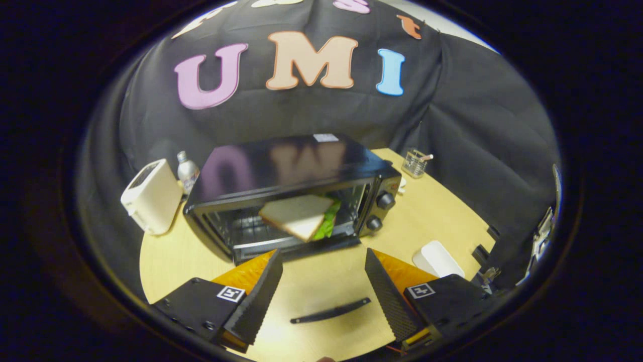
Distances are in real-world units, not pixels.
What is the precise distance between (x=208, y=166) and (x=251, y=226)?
0.546 feet

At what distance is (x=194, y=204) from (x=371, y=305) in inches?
13.09

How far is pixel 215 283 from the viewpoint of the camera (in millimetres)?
63

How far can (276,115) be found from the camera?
21.92 inches

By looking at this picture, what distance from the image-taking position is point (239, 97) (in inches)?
17.80

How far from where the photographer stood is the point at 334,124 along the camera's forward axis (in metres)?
0.662

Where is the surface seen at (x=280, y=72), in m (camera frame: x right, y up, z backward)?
(-0.162, 0.474, -0.435)

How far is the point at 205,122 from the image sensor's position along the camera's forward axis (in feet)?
1.499

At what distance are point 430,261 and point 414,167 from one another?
476 mm

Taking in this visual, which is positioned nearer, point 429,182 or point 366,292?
point 366,292

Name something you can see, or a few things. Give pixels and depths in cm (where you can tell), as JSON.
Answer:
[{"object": "small silver bottle", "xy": [187, 172], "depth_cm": 31.1}, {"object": "white pop-up toaster", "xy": [150, 197]}, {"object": "round wooden table", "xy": [442, 216], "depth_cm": 42.4}, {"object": "clear holder", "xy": [415, 162]}, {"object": "flat white dish", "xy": [436, 259], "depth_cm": 25.5}]

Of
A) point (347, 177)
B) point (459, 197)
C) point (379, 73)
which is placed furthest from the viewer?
point (459, 197)

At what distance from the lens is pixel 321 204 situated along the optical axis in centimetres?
29.0

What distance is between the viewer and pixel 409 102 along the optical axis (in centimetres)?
68.2

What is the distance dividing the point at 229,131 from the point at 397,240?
2.287 ft

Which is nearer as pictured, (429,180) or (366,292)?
(366,292)

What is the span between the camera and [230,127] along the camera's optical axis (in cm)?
52.0

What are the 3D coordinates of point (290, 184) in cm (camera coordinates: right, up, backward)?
(-4.4, 0.4, -20.2)
